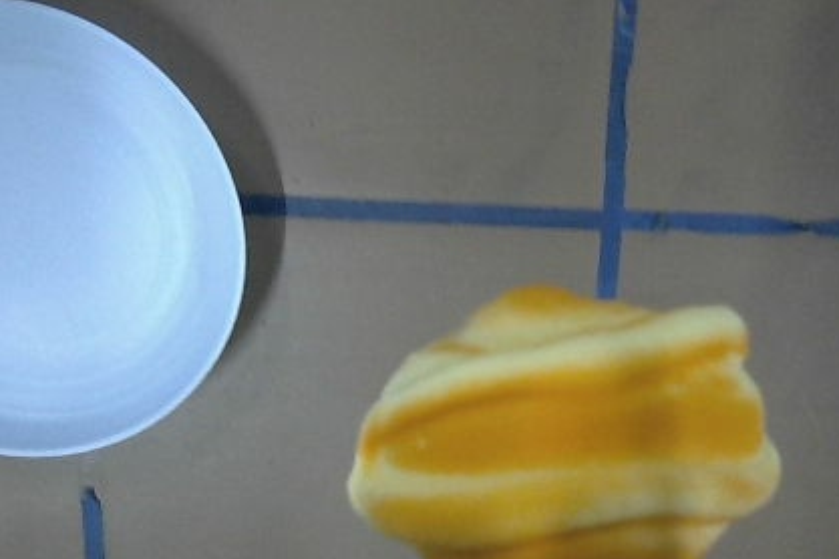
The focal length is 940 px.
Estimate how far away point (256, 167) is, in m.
0.429
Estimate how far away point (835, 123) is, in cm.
43.7
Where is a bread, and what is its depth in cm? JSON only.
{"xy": [562, 457], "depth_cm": 12.4}
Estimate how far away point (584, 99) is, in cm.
42.8
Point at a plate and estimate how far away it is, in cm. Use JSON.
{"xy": [29, 218], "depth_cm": 42.6}
